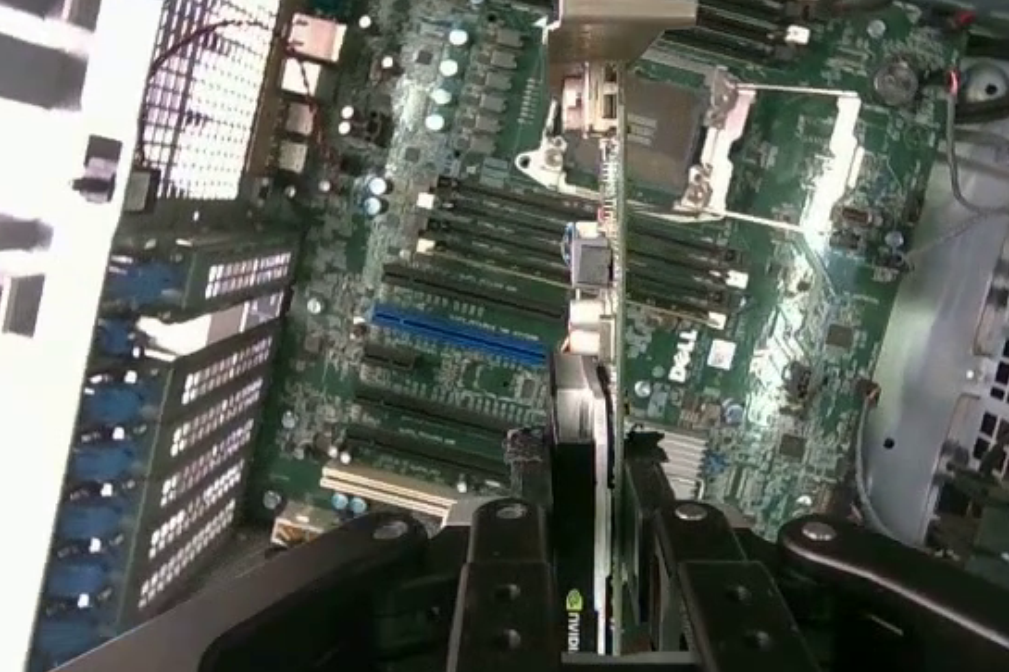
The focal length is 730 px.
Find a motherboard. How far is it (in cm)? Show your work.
Position in the image: (432, 171)
Opposite edges: (275, 182), (894, 297)
Apparent size = sqrt((894 - 275)**2 + (297 - 182)**2) = 630 px
Real size ~ 30.0 cm
Distance from the camera = focal length * real size / apparent size = 730 * 30.0 / 630 = 34.8 cm
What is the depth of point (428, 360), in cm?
35.4
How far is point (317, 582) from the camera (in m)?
0.087
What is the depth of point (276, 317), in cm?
34.3
